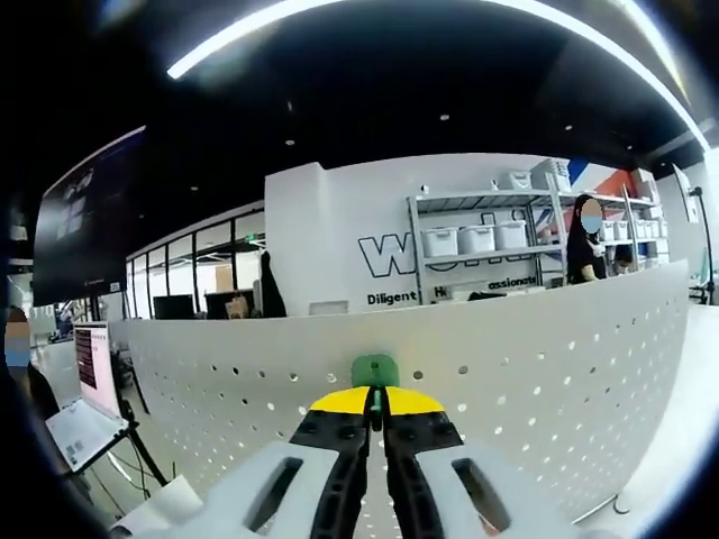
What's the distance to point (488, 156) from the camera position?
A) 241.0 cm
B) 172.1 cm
A

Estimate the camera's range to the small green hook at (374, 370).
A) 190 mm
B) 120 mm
B

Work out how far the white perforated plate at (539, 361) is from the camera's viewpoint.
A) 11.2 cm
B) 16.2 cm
A

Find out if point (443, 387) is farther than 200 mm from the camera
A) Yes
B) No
B

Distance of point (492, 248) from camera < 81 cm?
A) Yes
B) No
B

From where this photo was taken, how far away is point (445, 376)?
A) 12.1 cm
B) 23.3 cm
A

